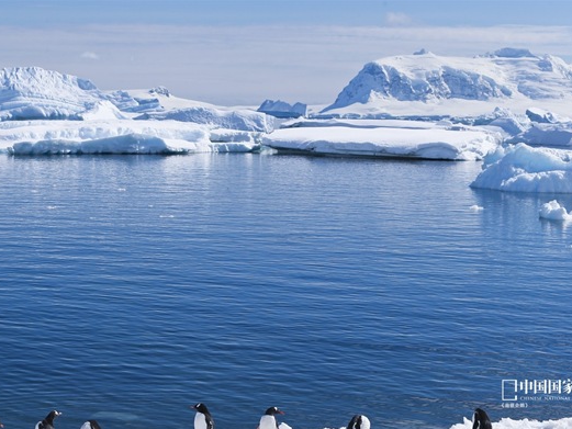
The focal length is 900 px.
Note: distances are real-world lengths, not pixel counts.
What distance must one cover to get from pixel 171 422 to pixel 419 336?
23.6 feet

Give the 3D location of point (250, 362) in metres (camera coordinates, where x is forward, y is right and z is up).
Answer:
(18.00, -0.71, -2.98)

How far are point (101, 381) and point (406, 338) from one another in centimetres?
693

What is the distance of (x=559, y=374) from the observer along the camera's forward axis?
1810 centimetres

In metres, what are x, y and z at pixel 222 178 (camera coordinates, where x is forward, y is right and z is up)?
(62.00, -4.41, 2.51)

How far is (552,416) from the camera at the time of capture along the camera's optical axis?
16.1m

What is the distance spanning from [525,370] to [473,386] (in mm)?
1673

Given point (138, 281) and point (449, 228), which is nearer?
point (138, 281)

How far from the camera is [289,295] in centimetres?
2394

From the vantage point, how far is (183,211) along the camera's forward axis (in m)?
42.0

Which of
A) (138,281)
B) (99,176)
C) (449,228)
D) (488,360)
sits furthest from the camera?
(99,176)

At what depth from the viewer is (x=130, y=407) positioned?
51.1ft

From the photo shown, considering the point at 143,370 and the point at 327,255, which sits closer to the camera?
the point at 143,370

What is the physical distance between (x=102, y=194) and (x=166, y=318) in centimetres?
2887

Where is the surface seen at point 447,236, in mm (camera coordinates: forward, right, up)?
(35836, 6394, -871)

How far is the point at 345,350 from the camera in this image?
748 inches

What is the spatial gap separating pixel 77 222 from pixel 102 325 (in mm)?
17988

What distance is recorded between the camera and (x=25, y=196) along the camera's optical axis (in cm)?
4669

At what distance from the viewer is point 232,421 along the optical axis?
1512 centimetres

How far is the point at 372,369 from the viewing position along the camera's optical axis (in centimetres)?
1785

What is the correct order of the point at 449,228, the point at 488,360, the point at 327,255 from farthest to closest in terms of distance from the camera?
the point at 449,228
the point at 327,255
the point at 488,360

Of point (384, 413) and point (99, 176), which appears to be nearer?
point (384, 413)

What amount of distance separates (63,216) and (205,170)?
30.5 metres
